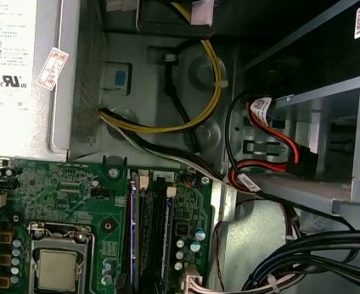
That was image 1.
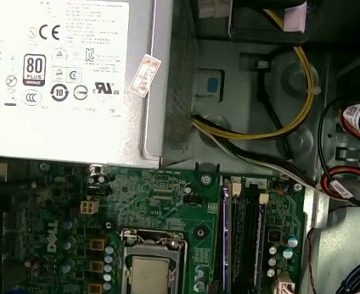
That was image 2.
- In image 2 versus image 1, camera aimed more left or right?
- left
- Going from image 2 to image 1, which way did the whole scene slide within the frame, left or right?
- left
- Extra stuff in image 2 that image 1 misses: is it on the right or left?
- left
